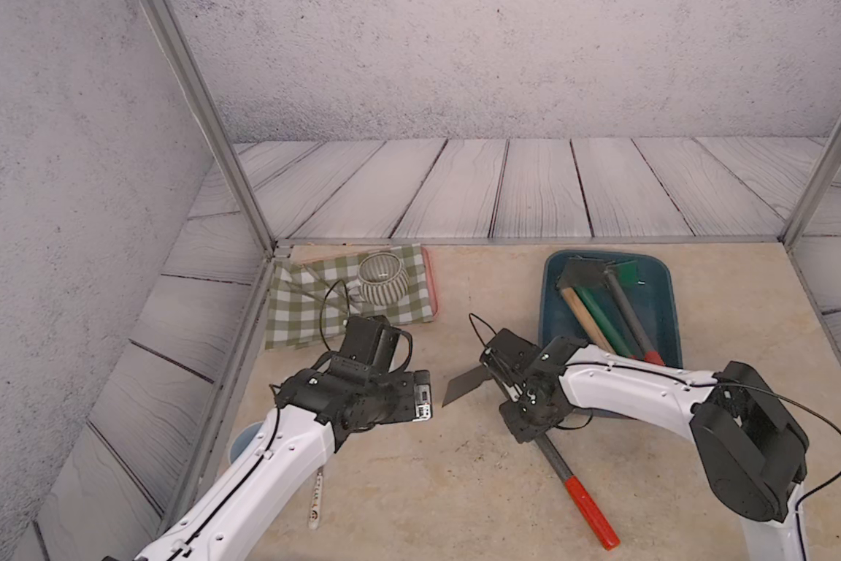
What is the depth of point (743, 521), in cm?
54.3
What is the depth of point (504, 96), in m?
1.018
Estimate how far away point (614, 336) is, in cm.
100.1
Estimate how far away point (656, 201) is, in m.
1.205
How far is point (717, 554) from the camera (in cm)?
81.5
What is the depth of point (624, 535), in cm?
84.3
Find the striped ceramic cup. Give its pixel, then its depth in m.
(383, 280), 1.062 m
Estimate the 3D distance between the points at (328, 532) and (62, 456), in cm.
36.3
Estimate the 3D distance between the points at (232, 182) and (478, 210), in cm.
50.4
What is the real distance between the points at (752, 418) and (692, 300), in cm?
59.4
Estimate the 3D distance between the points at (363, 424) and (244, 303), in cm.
71.5
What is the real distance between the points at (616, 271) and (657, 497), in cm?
43.4
